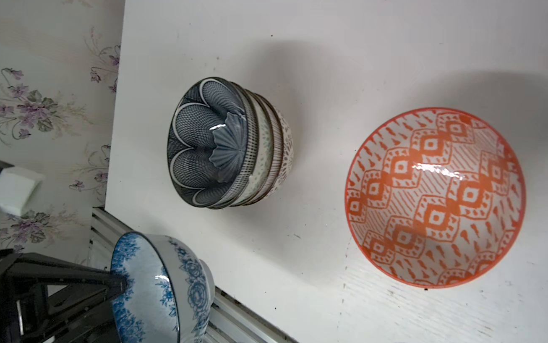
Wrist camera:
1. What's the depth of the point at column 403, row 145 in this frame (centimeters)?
22.4 cm.
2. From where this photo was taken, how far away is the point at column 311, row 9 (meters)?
0.334 m.
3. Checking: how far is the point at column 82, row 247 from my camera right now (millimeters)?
686 mm.
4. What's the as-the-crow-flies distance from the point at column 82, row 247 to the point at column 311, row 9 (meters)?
0.674 m.
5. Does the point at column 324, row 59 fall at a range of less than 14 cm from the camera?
No.
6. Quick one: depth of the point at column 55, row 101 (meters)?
0.606 m.
